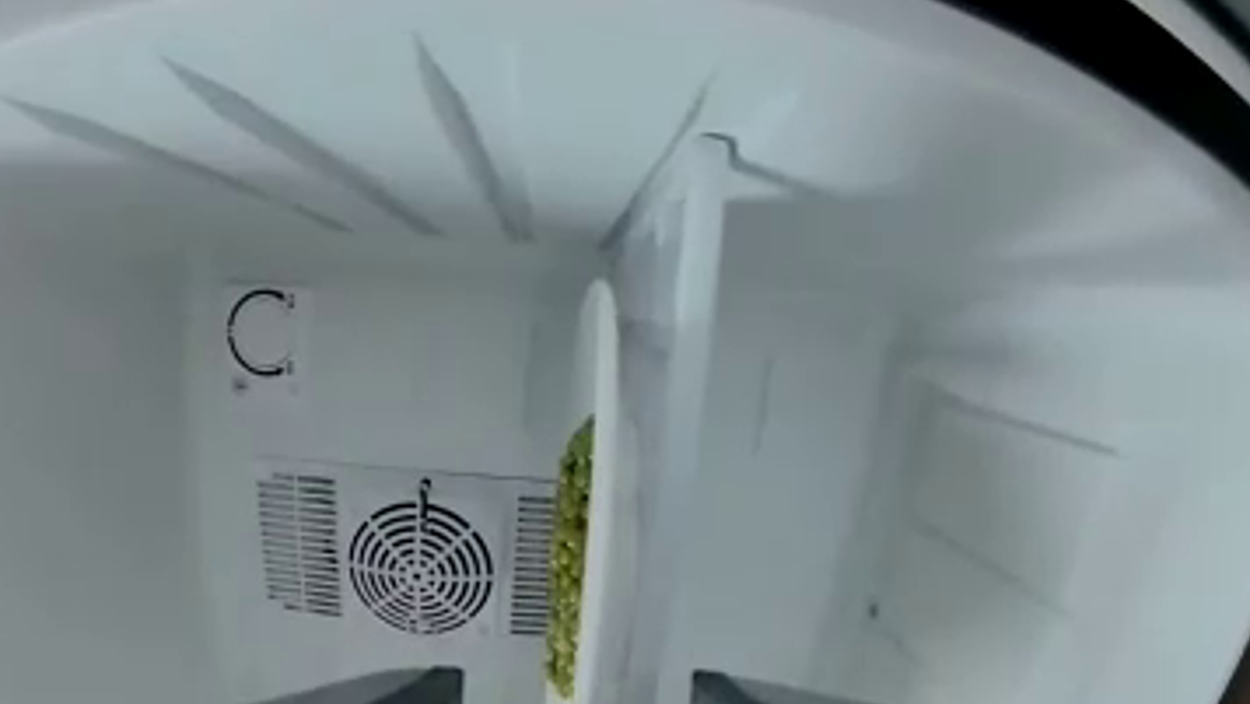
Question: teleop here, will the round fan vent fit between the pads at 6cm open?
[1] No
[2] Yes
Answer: 1

